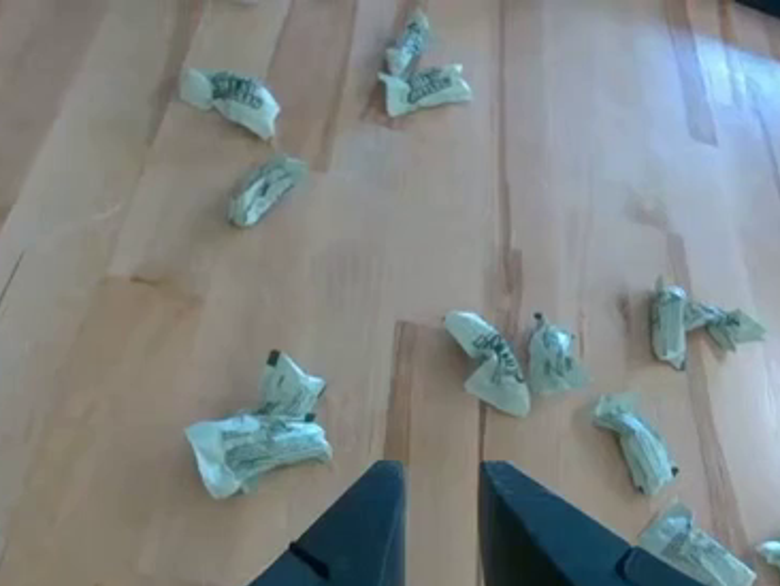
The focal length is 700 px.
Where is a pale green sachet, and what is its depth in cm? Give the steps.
Pixel: (653, 467)
Endpoints: (605, 394), (662, 484)
Apparent size = √((662 - 605)² + (484 - 394)²) = 107 px
True size ≈ 5.1 cm
Distance from the camera = focal length · true size / apparent size = 700 · 5.1 / 107 = 33.4 cm
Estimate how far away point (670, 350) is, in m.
0.366
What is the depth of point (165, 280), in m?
0.306
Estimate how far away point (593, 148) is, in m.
0.439
